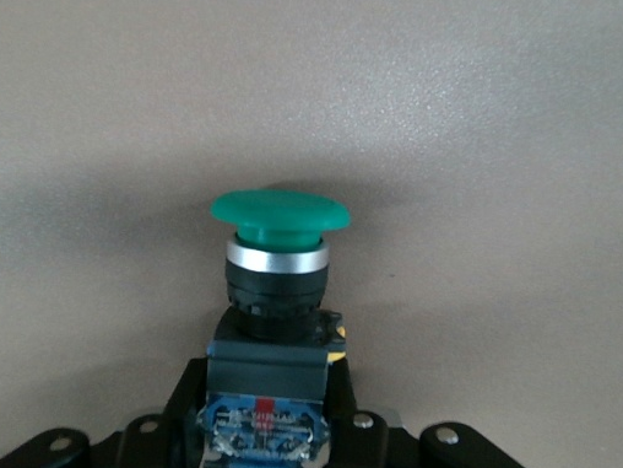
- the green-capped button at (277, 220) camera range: 13 centimeters
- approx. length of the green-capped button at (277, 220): 4 centimeters
